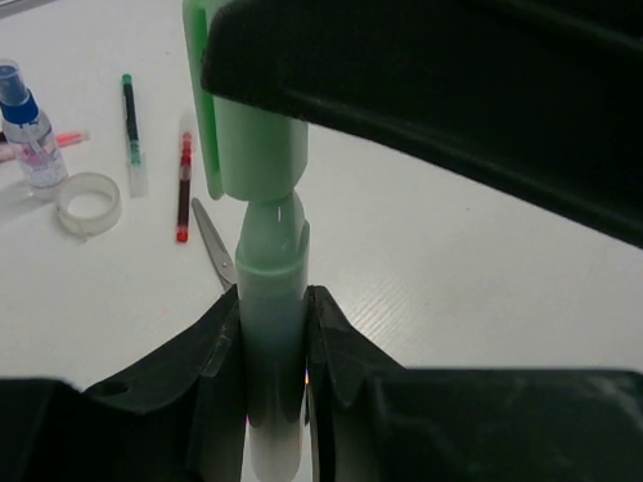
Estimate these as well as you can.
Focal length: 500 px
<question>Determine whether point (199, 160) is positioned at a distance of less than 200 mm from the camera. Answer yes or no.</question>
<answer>no</answer>
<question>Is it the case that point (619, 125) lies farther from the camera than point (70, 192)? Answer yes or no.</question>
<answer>no</answer>
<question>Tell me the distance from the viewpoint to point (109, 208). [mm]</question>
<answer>391 mm</answer>
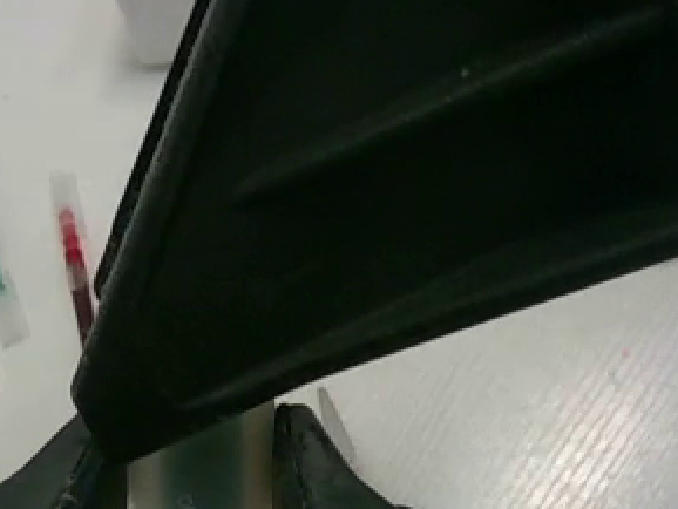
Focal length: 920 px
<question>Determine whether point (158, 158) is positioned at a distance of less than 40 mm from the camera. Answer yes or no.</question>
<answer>no</answer>
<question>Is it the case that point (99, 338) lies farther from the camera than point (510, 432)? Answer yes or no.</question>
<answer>no</answer>
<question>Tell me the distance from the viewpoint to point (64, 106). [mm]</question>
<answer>541 mm</answer>
